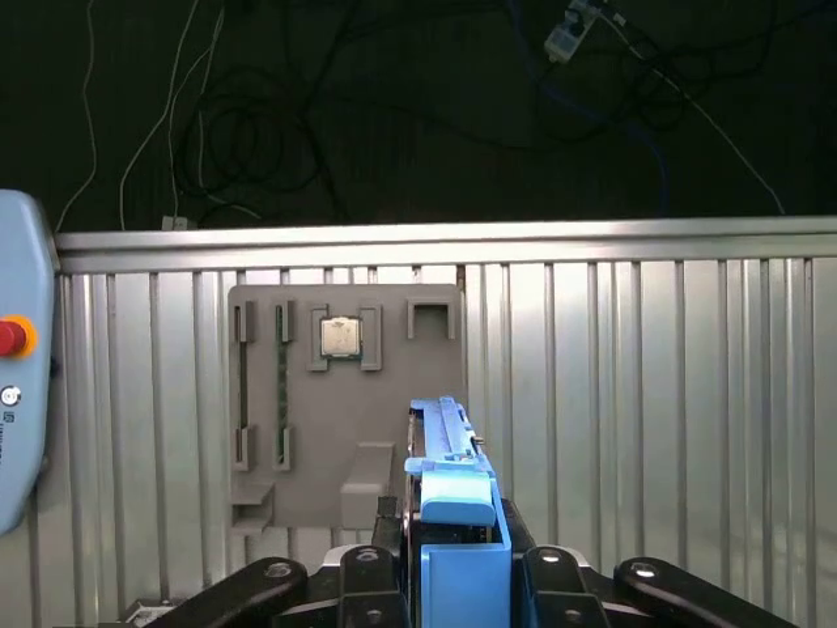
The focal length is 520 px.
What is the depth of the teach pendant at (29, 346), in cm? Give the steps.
Actual size ~ 25.5 cm
Opposite edges: (29, 195), (29, 493)
Size in the image = 493 - 195 = 298 px
Distance from the camera = focal length * actual size / size in the image = 520 * 25.5 / 298 = 44.5 cm
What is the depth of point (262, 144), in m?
1.30
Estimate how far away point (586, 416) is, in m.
0.47
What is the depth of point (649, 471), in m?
0.47
